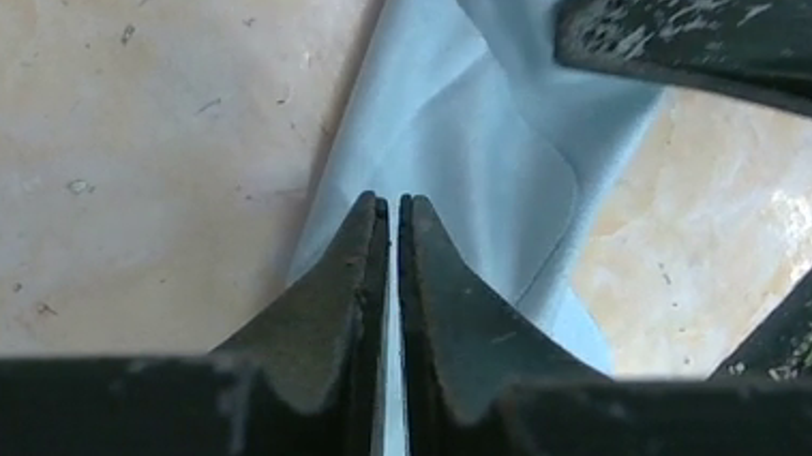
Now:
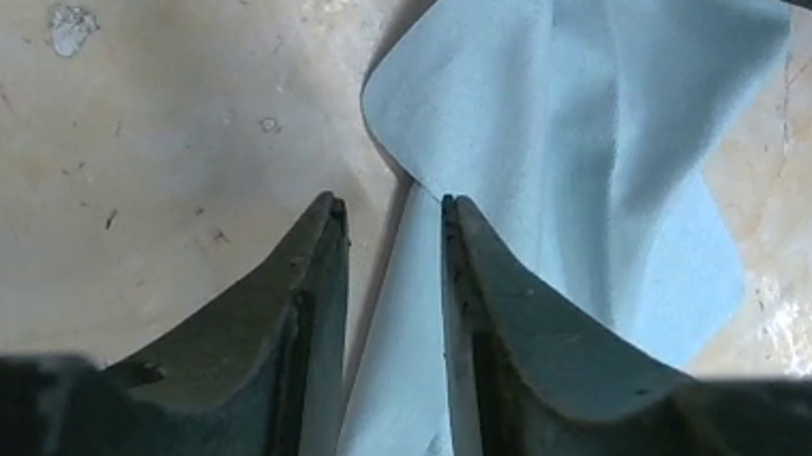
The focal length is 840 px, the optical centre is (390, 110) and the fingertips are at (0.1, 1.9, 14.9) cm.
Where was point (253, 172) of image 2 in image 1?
[72, 238]
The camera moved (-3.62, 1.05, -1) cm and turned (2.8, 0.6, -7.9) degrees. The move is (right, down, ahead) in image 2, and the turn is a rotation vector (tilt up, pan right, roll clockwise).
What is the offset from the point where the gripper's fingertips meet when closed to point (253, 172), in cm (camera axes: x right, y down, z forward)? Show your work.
Match in image 1: (72, 238)
Lens distortion: small
Corrected for the turn = (72, 238) rotated by (-2.8, -0.6, 7.9) degrees = (42, 235)
Shift in x = 42 - 253 = -211 px
Pixels from centre = 42 - 390 = -348 px
Depth = (focal length * move right - pixels from centre * move ahead) / shift = (840 * (-3.62) - (-348) * (-1)) / (-211) = (-3040.8 - 348) / (-211) = -3388.8 / (-211) = 16.1 cm
Right of the camera = (x - centre x) * depth / focal length = (253 - 390) * 16.1 / 840 = -2.6 cm
Down from the camera = (y - centre y) * depth / focal length = (172 - 110) * 16.1 / 840 = 1.2 cm
Offset = (right, down, depth) - fingertips = (-2.6, 1.2, 16.1) - (0.1, 1.9, 14.9) = (-2.7, -0.7, 1.2) cm
Between the fingers? maybe
